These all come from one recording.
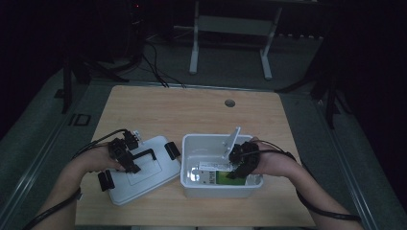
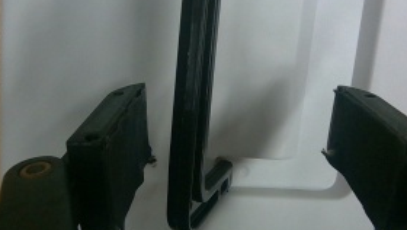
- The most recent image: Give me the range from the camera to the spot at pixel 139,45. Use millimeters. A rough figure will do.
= 126
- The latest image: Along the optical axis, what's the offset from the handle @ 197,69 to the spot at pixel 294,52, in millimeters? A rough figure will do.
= 59
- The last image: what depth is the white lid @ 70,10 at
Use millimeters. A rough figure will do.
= 121
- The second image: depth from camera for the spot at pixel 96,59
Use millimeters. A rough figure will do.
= 125
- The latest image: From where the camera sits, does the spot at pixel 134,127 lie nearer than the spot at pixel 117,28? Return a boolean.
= true
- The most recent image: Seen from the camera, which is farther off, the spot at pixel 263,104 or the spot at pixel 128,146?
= spot at pixel 263,104
